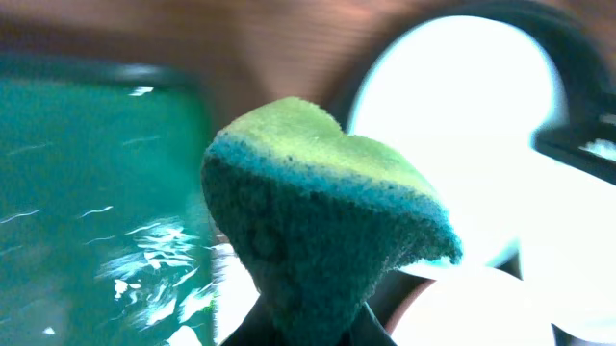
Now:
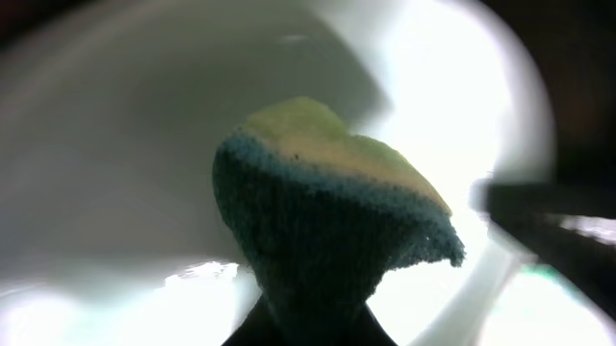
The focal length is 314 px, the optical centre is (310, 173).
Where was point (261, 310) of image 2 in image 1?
on the gripper
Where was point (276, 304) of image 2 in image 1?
on the gripper
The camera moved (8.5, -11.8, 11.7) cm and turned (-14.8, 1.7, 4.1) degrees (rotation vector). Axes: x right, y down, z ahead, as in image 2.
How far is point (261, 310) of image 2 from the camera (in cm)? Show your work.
Same point in image 1: it moves with the camera, so can't triangulate
Estimated depth ≈ 6.7 cm
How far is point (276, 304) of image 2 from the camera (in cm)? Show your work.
Same point in image 1: it moves with the camera, so can't triangulate
Estimated depth ≈ 6.8 cm
